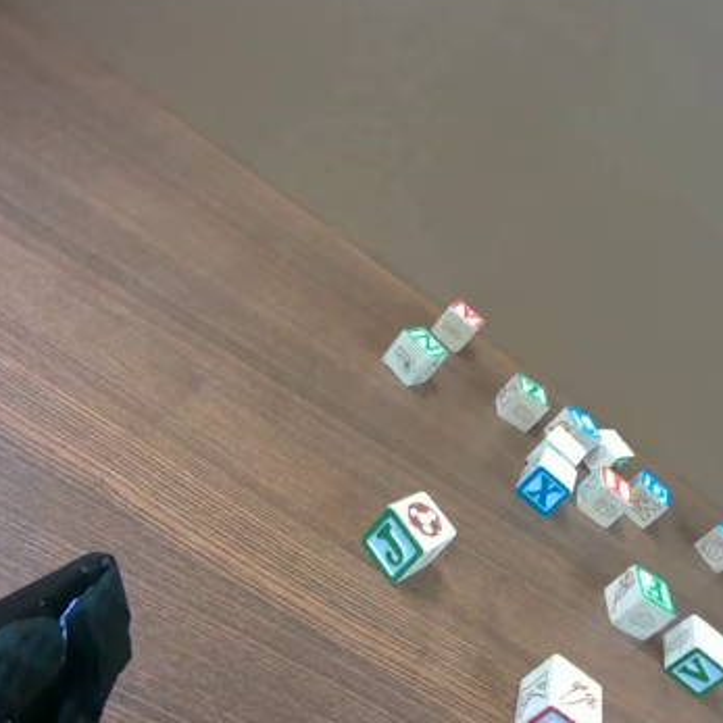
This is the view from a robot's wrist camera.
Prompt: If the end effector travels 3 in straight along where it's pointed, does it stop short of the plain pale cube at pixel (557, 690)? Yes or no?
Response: yes

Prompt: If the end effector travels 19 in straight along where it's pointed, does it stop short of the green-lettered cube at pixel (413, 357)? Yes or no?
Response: no

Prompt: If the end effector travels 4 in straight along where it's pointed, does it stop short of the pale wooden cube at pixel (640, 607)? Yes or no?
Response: yes

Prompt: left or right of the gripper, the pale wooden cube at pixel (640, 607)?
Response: right

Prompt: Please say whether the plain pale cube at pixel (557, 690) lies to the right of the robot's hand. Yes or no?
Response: yes

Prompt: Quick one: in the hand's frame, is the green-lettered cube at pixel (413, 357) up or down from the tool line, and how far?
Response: 5.8 in down

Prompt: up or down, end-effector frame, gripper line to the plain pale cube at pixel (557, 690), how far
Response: 8.1 in down

